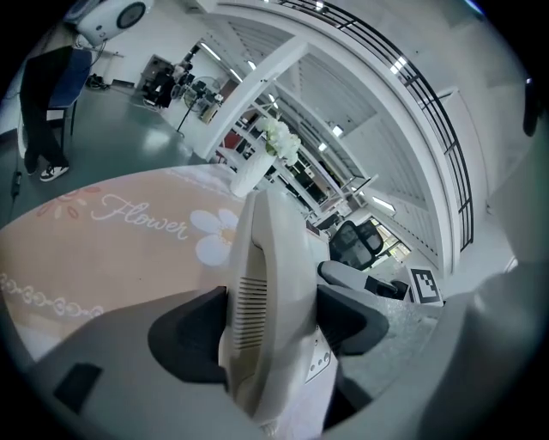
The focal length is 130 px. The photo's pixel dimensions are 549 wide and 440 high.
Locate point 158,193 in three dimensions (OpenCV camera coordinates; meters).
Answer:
(-0.228, -0.054, 0.206)

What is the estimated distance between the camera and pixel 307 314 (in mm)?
67

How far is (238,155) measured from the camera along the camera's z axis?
218.3 centimetres

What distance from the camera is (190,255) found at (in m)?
0.19

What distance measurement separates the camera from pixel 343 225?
1.03 meters

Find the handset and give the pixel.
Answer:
(266, 292)

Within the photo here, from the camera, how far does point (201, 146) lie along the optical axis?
1680 millimetres

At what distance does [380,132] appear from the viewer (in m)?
1.66

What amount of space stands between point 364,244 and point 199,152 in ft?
8.04

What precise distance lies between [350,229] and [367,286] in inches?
41.48

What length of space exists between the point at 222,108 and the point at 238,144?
2.648 ft

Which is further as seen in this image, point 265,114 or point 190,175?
point 265,114

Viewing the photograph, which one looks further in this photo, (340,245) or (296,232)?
(340,245)

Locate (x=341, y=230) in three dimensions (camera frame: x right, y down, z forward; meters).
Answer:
(0.593, 0.084, 1.035)

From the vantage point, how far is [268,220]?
0.282ft

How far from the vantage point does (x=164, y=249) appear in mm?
161

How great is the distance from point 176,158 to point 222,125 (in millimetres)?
797

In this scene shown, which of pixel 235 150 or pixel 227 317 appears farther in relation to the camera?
pixel 235 150
